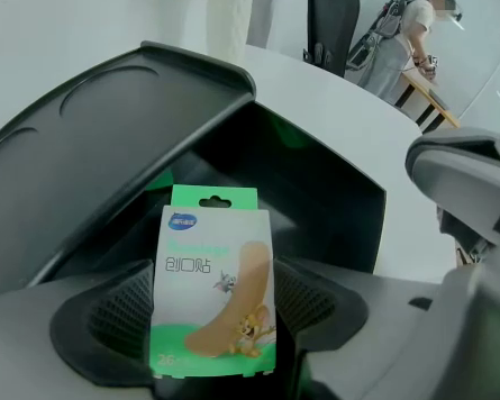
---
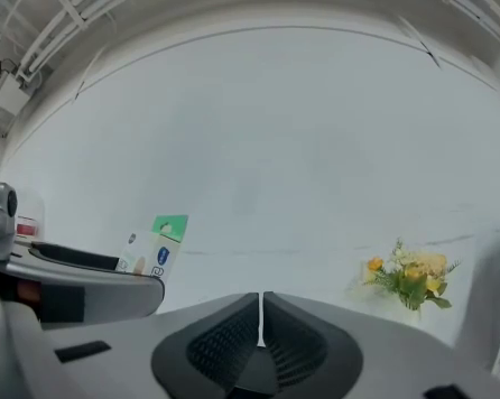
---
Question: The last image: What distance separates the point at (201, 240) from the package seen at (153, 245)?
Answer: 0.357 meters

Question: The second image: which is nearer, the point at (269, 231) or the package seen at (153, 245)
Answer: the package seen at (153, 245)

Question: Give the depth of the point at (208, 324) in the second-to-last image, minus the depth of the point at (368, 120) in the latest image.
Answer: -0.391 meters

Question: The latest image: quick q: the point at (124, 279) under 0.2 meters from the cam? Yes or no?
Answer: yes

